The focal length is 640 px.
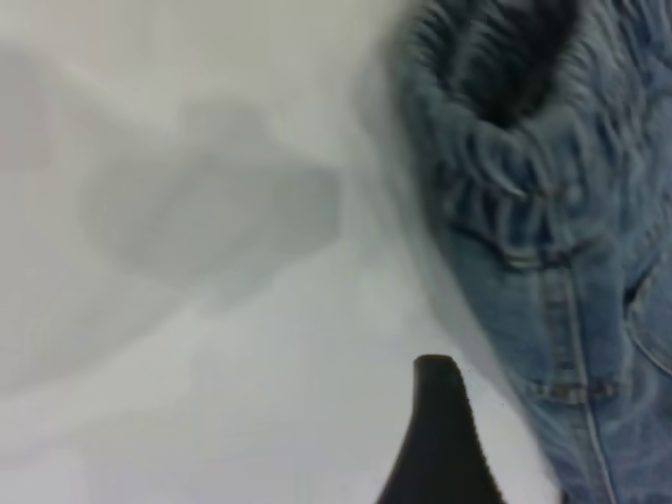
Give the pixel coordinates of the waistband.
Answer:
(505, 137)

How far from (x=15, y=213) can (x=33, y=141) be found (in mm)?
18

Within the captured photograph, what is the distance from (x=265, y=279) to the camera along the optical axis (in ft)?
0.651

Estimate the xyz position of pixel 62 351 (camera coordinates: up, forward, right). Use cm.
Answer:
(-2.5, 17.4, -7.5)

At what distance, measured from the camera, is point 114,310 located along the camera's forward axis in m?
0.178

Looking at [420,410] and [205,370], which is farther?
[205,370]

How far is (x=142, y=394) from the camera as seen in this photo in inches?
7.51

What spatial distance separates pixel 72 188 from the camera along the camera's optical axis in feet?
0.534

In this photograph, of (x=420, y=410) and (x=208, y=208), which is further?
(x=208, y=208)

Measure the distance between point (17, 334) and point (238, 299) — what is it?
0.196 feet

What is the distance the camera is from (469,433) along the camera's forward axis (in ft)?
0.321

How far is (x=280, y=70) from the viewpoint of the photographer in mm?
183

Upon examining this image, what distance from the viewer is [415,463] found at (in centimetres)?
8.8

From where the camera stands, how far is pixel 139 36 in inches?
6.39

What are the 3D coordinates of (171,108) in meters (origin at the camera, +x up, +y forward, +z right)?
(0.040, 0.170, -0.045)

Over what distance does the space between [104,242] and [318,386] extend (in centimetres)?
9.1

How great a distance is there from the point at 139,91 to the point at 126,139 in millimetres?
12
